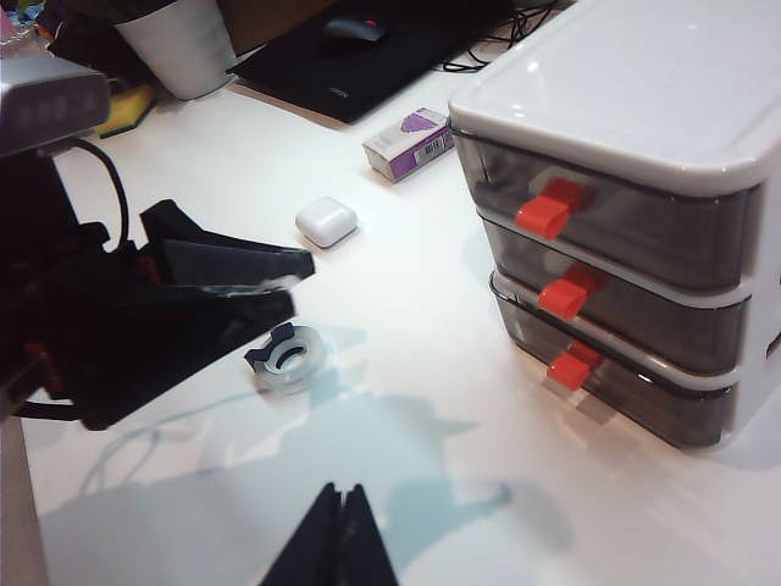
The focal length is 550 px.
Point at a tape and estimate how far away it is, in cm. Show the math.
Location: (289, 357)
Opposite edges: (253, 369), (324, 345)
Size in the image = sqrt((324 - 253)^2 + (369 - 345)^2) = 75 px
Actual size: about 5.1 cm
Depth = focal length * actual size / size in the image = 550 * 5.1 / 75 = 37.4 cm
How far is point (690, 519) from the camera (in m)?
0.243
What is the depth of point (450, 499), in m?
0.285
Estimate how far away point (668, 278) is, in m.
0.200
